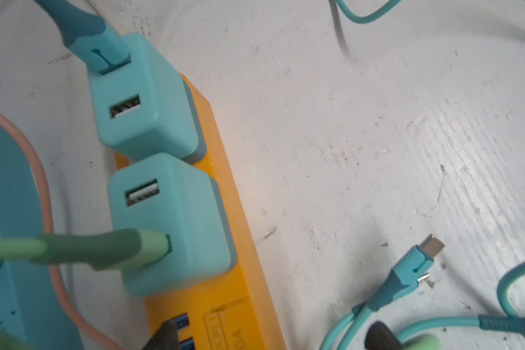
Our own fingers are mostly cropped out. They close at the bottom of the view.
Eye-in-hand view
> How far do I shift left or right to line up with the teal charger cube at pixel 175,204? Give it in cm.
Something like 3.1 centimeters left.
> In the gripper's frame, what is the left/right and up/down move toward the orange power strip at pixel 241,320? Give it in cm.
It's 1.2 centimeters left and 2.8 centimeters down in the gripper's frame.
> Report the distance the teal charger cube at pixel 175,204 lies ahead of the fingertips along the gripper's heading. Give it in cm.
2.1 centimeters forward.
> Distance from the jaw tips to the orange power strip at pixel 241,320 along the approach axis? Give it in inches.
Close to 1.0 inches.
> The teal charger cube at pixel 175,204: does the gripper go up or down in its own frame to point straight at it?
To aim directly at the teal charger cube at pixel 175,204, the end effector must shift, in its own frame, up.
